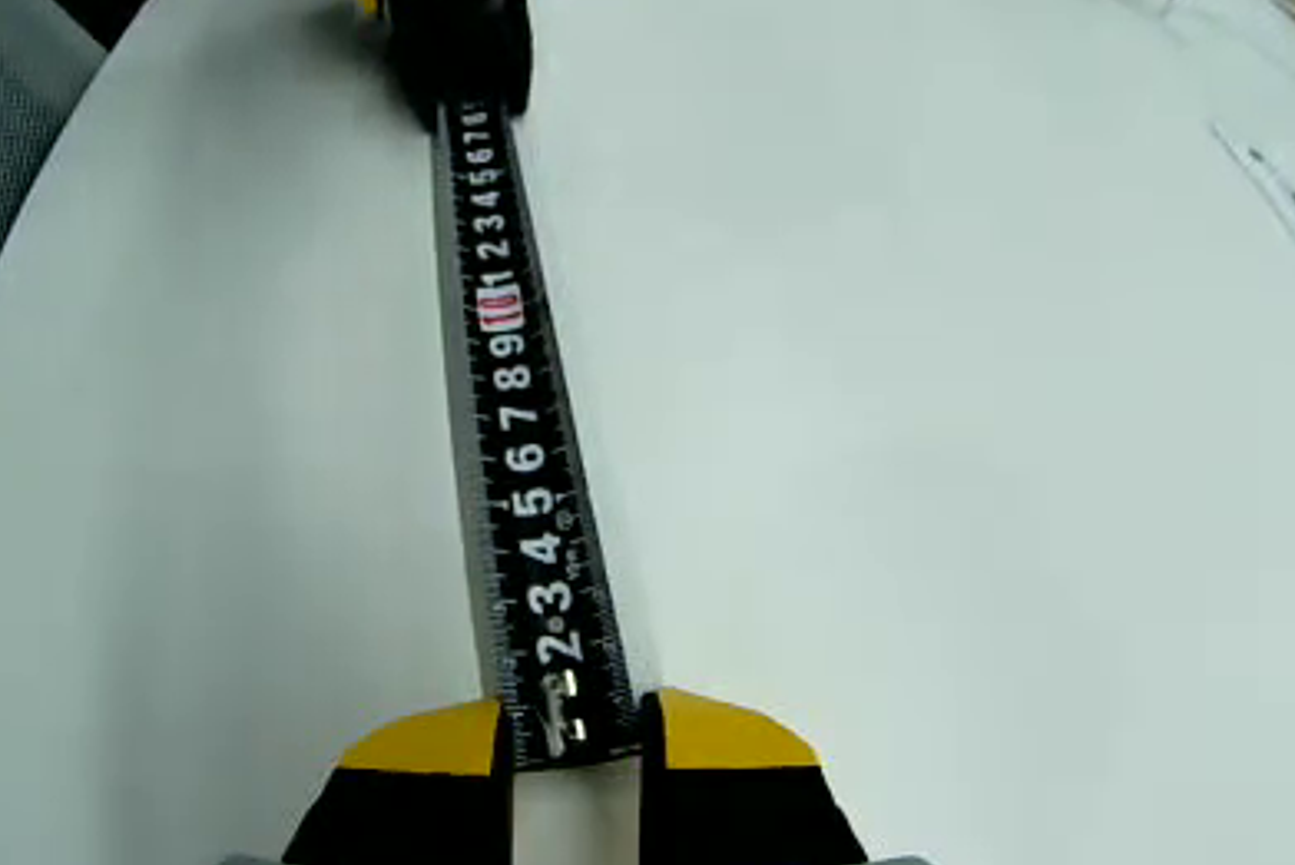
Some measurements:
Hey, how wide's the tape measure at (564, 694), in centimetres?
2.6 centimetres

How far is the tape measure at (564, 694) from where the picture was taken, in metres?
0.116 metres

